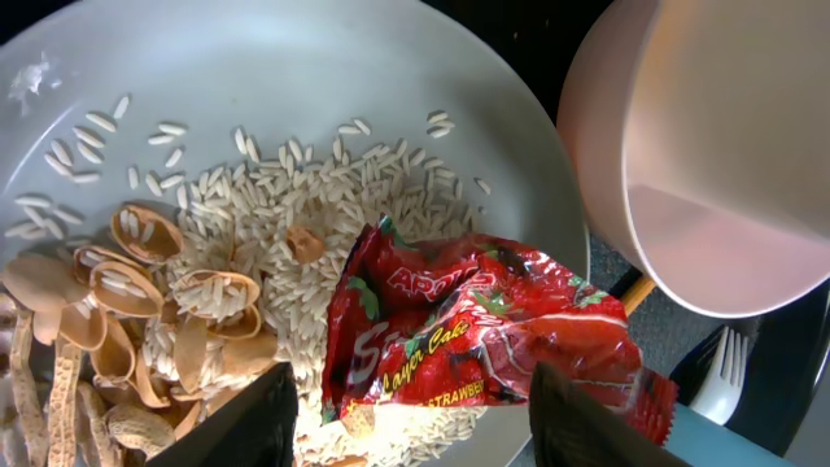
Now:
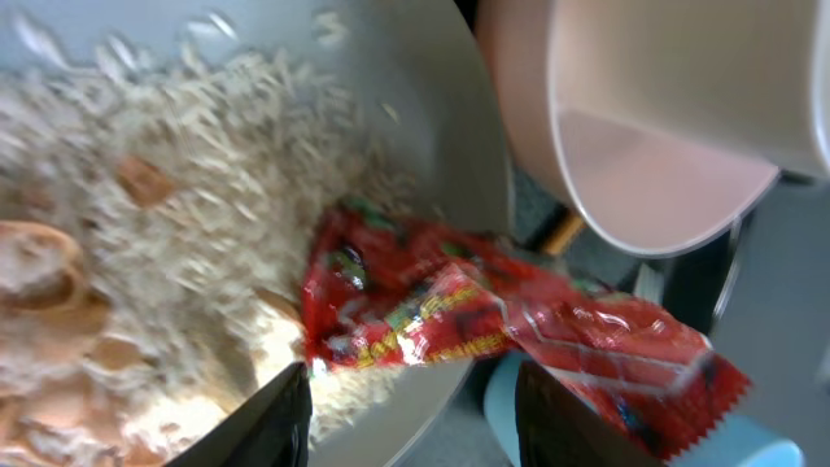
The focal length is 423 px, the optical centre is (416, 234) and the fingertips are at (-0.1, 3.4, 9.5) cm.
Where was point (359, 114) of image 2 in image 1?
[459, 190]
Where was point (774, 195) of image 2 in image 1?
out of view
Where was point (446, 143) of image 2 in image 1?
[530, 211]
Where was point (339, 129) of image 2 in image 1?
[443, 202]
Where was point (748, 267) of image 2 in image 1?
out of view
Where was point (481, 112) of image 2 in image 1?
[562, 187]
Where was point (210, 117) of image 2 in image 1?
[350, 195]
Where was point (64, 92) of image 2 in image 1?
[256, 180]
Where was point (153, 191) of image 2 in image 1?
[309, 251]
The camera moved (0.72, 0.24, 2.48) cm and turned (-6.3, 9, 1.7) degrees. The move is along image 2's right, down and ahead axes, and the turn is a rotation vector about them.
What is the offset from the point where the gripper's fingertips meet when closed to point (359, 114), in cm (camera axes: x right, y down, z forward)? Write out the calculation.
In image 1: (459, 190)
Lens distortion: small
Corrected for the turn = (459, 190) rotated by (6.3, -9, -1.7) degrees = (390, 142)
Disparity in x = 390 - 359 = 31 px
Pixels from centre = 390 - 416 = -26 px
Depth = (focal length · move right - pixels from centre · move ahead) / disparity = (423 · 0.72 - (-26) · 2.48) / 31 = (304.56 - (-64.48)) / 31 = 369.04 / 31 = 11.9 cm
Right of the camera = (x - centre x) · depth / focal length = (359 - 416) · 11.9 / 423 = -1.6 cm
Down from the camera = (y - centre y) · depth / focal length = (114 - 234) · 11.9 / 423 = -3.4 cm
From the fingertips = (right, down, depth) - fingertips = (-1.6, -3.4, 11.9) - (-0.1, 3.4, 9.5) = (-1.5, -6.8, 2.4) cm
If I closed now, would that point be between the fingertips? no
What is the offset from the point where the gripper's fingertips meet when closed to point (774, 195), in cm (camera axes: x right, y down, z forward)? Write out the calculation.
In image 1: out of view, so can't triangulate
Depth ≈ 20.7 cm
Right of the camera ≈ 17.8 cm
Down from the camera ≈ -1.9 cm
From the fingertips = (right, down, depth) - fingertips = (17.8, -1.9, 20.7) - (-0.1, 3.4, 9.5) = (17.9, -5.3, 11.2) cm
If I closed now, would that point be between the fingertips? no
